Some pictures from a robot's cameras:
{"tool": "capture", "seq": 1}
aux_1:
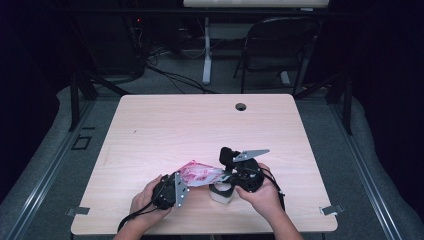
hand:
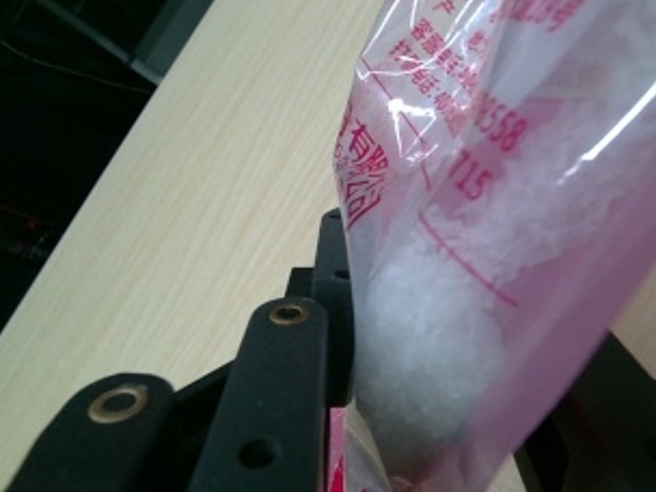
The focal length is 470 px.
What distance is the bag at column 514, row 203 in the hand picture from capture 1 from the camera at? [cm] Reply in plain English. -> The bag at column 514, row 203 in the hand picture from capture 1 sits 6.0 centimetres from the camera.
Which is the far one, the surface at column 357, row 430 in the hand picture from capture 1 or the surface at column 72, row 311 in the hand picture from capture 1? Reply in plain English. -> Of the surface at column 357, row 430 in the hand picture from capture 1 and the surface at column 72, row 311 in the hand picture from capture 1, the one sitting further away is the surface at column 72, row 311 in the hand picture from capture 1.
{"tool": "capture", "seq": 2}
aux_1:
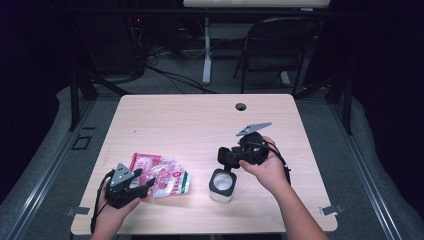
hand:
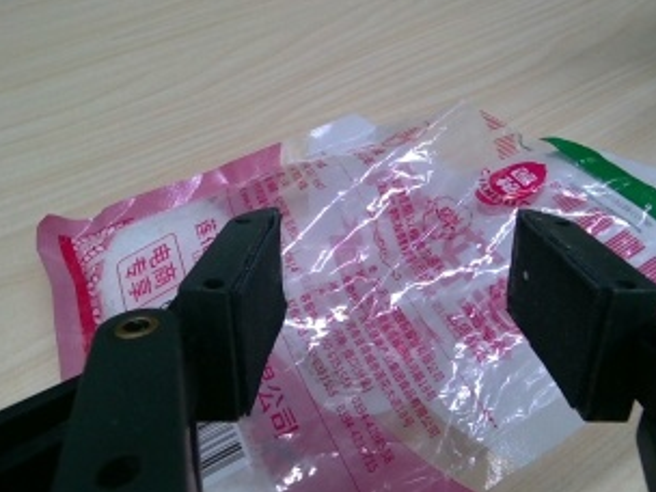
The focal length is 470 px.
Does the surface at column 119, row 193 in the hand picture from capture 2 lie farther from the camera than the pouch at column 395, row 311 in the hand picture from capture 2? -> yes
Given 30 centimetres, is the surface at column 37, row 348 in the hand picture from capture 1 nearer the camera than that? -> no
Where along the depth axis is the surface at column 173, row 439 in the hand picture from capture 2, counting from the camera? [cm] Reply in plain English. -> As far as I can tell, the surface at column 173, row 439 in the hand picture from capture 2 is 5.4 centimetres from the camera.
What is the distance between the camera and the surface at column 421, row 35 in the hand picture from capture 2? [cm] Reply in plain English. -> The z-distance from the camera to the surface at column 421, row 35 in the hand picture from capture 2 is 29.1 centimetres.
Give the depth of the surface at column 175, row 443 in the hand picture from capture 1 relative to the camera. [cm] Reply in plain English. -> The surface at column 175, row 443 in the hand picture from capture 1 sits 6.3 centimetres from the camera.
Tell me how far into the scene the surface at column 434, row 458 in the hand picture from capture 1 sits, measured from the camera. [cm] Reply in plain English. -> The surface at column 434, row 458 in the hand picture from capture 1 lies at roughly 7.0 centimetres from the camera.
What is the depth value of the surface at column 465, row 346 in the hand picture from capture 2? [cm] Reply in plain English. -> The distance from the camera to the surface at column 465, row 346 in the hand picture from capture 2 is 14.8 centimetres.
